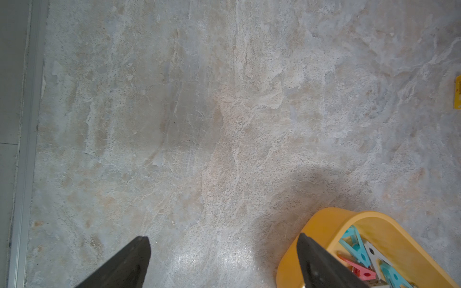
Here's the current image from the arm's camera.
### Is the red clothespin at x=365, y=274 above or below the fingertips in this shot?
In the shot, the red clothespin at x=365, y=274 is below the fingertips.

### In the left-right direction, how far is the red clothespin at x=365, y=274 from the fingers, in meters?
0.20 meters to the right.

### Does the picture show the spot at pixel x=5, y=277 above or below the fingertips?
In the picture, the spot at pixel x=5, y=277 is below the fingertips.

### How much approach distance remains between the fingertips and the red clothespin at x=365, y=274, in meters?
Around 0.07 meters to go.

